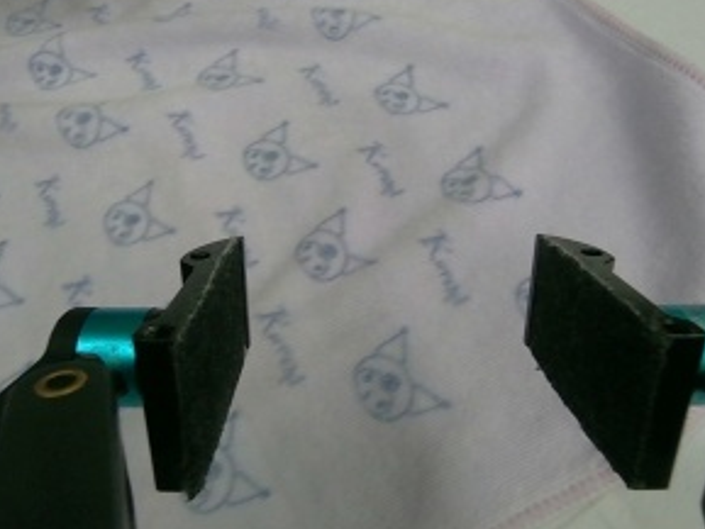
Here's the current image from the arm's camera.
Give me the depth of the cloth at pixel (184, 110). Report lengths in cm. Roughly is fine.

22 cm

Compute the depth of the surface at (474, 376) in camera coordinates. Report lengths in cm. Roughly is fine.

17 cm

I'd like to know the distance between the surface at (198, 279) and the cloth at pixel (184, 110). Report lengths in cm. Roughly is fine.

16 cm

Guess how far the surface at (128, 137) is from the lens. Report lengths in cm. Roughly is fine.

22 cm

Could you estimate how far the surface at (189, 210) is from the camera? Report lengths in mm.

198 mm

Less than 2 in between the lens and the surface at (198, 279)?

no

